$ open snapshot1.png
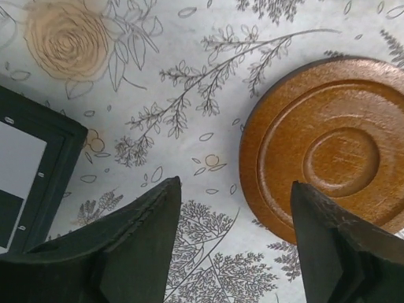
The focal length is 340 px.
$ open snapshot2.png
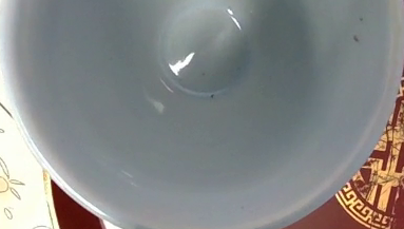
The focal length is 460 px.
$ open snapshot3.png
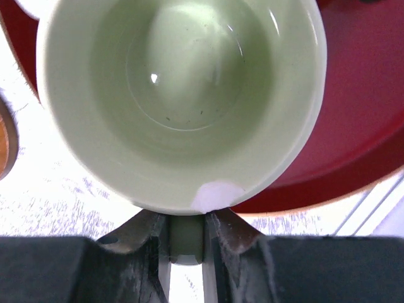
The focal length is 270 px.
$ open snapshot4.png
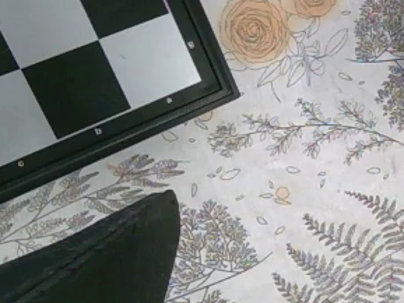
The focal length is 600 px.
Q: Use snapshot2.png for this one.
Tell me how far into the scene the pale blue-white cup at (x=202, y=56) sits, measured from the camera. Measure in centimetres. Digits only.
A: 12.6
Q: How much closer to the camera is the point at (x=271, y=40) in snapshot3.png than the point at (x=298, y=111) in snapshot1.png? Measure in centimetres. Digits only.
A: 7.2
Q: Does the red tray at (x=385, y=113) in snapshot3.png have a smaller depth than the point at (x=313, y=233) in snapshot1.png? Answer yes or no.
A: no
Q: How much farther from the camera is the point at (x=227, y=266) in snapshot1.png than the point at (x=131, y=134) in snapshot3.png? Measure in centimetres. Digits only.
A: 10.2
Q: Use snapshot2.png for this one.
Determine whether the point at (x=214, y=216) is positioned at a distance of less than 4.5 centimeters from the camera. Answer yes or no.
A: no
